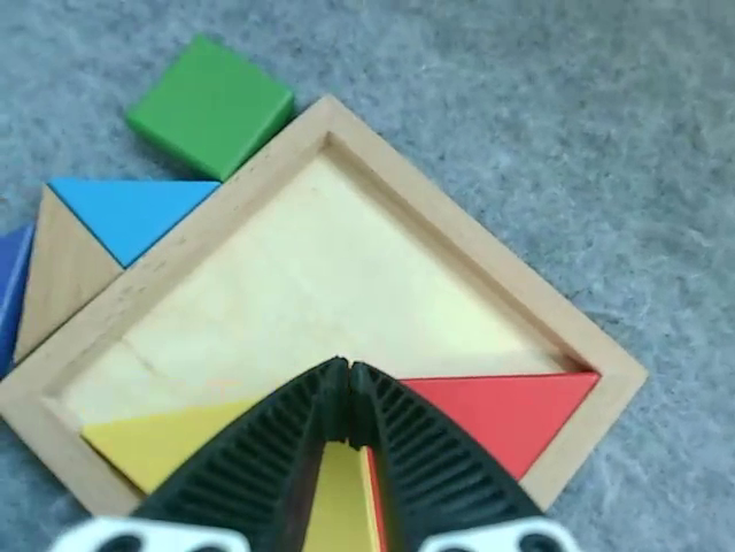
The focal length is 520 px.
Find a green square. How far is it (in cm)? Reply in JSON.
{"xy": [208, 106], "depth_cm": 14.6}
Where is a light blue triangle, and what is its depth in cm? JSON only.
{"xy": [132, 212], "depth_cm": 13.8}
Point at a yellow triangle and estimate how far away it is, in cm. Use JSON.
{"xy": [162, 442], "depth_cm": 12.4}
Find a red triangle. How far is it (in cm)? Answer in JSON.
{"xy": [500, 415], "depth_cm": 13.1}
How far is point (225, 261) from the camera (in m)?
0.143
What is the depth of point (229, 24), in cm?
16.3
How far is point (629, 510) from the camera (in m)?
0.137
